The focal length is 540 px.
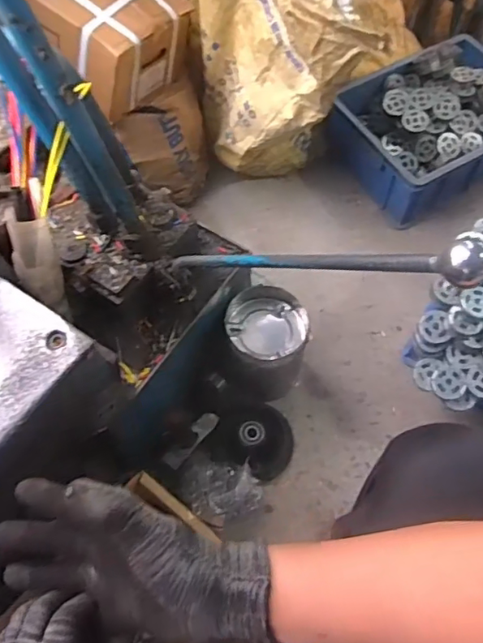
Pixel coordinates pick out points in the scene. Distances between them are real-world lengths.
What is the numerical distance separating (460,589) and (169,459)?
63.5 cm

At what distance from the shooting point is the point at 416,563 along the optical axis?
0.342 metres

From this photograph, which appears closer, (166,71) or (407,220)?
(166,71)

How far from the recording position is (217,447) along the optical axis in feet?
3.025

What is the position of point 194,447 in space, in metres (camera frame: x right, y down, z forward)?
(-0.078, 0.214, 0.905)

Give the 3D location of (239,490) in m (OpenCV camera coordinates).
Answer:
(-0.001, 0.254, 0.800)

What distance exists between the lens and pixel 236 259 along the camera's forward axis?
523mm

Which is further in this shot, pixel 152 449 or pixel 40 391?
pixel 152 449

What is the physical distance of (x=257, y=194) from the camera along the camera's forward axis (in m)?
1.206

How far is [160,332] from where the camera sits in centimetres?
75.5

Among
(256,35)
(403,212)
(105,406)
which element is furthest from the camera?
(403,212)

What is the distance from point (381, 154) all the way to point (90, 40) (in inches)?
22.33

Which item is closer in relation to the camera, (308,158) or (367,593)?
(367,593)

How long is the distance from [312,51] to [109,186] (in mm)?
395

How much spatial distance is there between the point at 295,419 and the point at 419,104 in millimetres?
696

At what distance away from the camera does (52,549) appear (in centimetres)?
40.3

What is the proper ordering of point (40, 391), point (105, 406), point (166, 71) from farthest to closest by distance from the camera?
1. point (166, 71)
2. point (105, 406)
3. point (40, 391)

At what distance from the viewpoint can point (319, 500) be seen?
89.5 cm

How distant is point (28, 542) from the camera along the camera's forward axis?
403mm

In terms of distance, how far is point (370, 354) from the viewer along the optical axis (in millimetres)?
1028

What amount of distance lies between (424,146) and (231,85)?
413mm

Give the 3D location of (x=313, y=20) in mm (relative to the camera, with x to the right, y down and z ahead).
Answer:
(100, -409, 747)

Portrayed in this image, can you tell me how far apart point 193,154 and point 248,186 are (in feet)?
0.480
